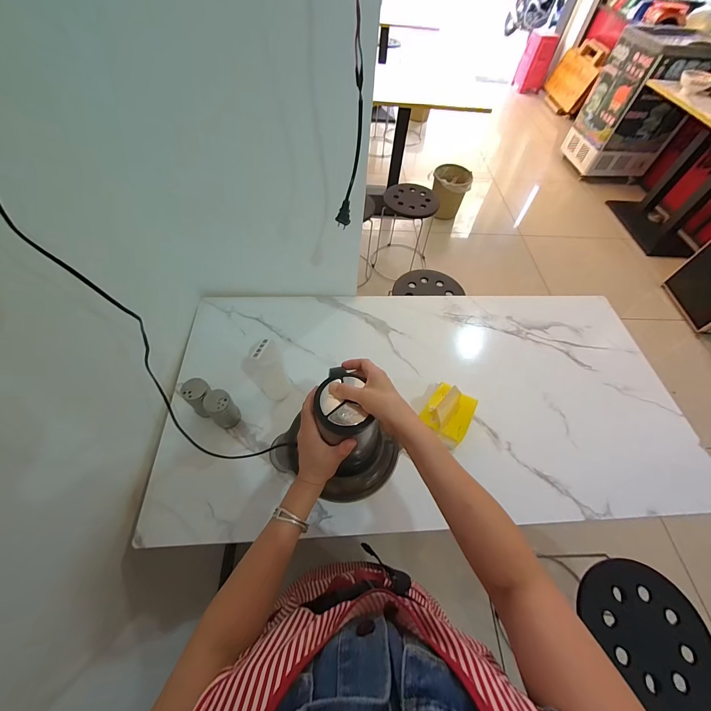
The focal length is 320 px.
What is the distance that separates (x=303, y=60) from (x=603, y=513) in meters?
0.96

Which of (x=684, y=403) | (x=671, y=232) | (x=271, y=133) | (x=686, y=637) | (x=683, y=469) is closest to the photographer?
(x=271, y=133)

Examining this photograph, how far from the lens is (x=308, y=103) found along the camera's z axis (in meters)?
0.52

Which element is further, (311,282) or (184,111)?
(311,282)

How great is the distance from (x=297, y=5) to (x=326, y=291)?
0.50 meters

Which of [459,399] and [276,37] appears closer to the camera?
[276,37]

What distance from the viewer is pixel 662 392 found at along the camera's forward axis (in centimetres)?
76.9

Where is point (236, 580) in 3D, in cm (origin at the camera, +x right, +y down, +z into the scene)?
(-13.4, 25.3, 35.5)

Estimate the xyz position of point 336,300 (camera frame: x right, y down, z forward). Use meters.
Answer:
(-0.054, -0.154, 0.883)

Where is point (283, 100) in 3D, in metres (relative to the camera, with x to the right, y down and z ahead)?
(-0.118, -0.417, 0.515)

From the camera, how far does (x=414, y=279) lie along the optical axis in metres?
1.33

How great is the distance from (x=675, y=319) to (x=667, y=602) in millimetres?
1751

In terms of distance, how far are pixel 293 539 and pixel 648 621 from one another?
963mm

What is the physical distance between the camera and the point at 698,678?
703 millimetres

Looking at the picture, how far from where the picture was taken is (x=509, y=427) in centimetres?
71.3

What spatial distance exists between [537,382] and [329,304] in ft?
1.87

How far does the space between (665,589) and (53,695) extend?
125.5cm

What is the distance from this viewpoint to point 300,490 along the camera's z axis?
0.42 meters

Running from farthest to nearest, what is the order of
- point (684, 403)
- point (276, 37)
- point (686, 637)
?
point (684, 403)
point (686, 637)
point (276, 37)

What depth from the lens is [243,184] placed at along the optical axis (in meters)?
0.60

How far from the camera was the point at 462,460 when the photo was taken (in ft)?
2.23

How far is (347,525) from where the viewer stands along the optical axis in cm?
58.7

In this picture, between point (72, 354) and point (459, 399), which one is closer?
point (72, 354)
